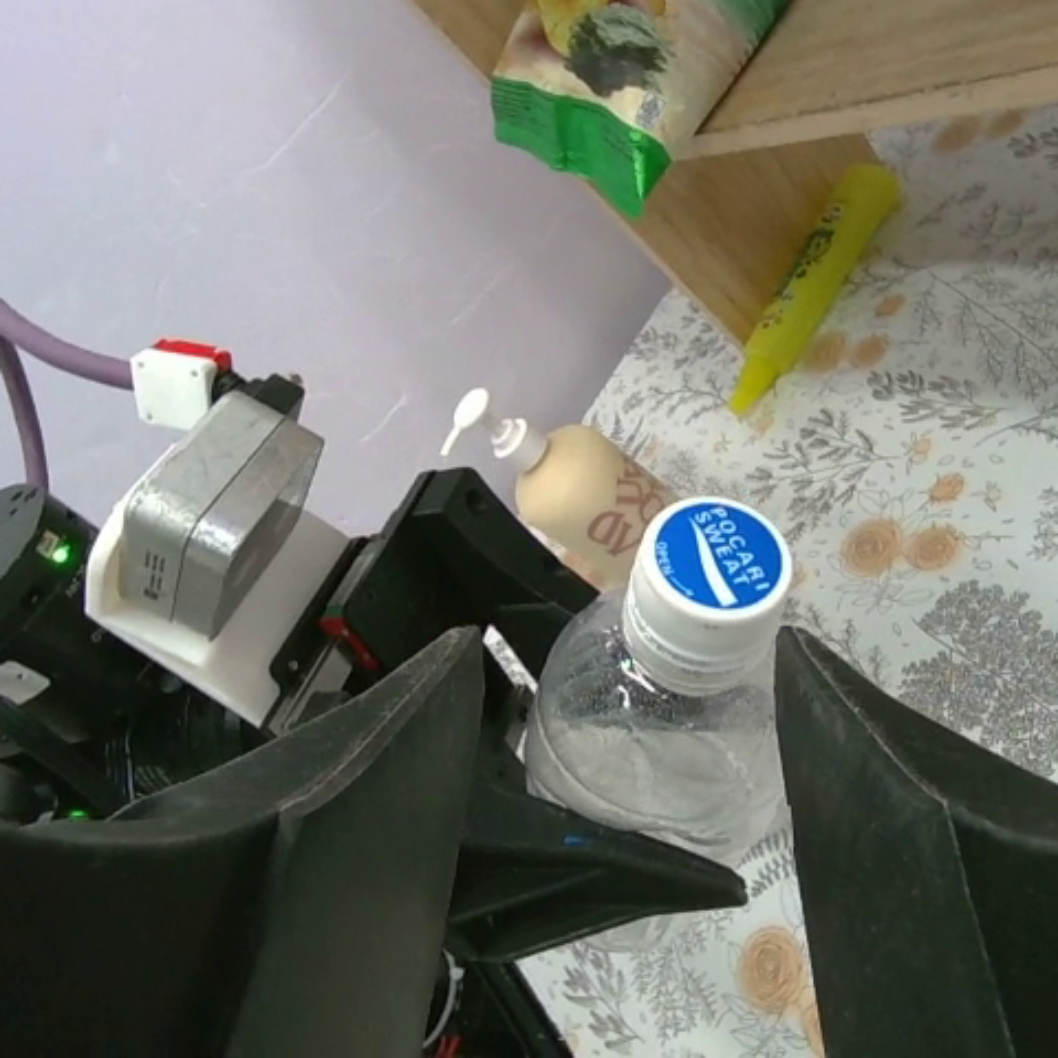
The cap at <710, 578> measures 0.030 m across.
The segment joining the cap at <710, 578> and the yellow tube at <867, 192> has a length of 0.569 m.
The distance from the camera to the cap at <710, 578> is 0.160 m.
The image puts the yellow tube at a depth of 0.639 m.
